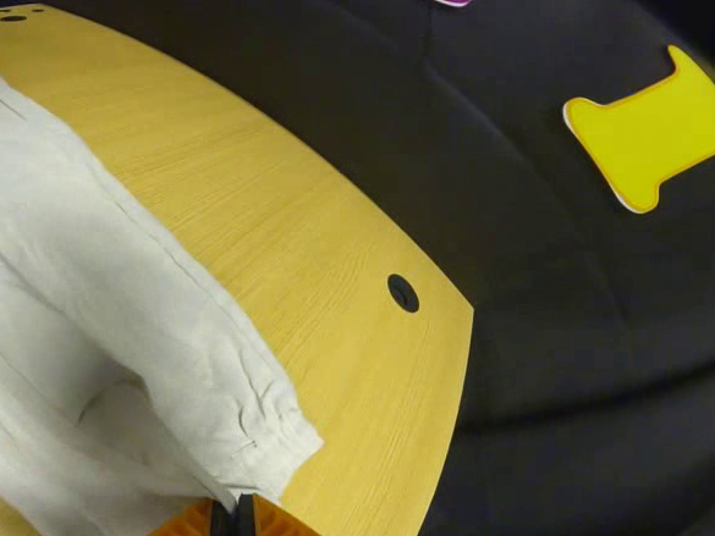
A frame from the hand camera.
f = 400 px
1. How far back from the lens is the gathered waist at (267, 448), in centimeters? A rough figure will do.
approx. 23 cm
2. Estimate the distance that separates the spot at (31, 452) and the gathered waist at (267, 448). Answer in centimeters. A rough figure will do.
approx. 15 cm
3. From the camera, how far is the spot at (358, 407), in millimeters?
approx. 336 mm
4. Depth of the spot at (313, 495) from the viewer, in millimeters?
approx. 244 mm
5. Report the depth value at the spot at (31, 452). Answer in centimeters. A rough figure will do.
approx. 12 cm
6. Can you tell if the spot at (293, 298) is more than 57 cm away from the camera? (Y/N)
N
